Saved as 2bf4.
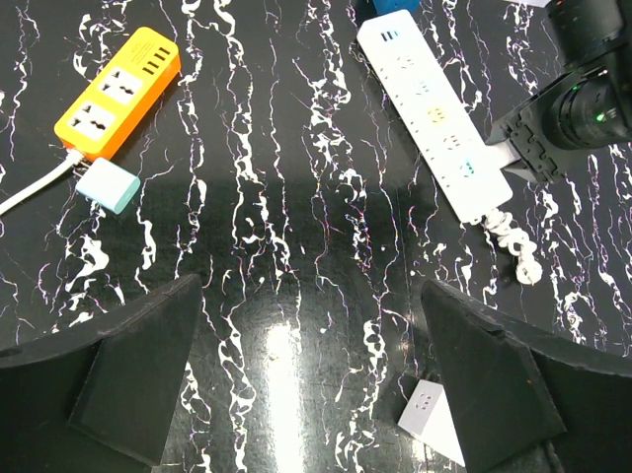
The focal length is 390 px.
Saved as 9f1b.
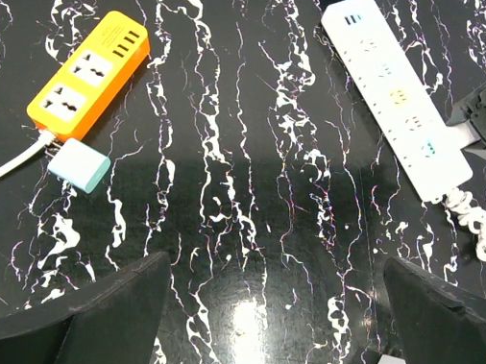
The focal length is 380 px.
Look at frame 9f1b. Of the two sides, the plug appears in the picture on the left.
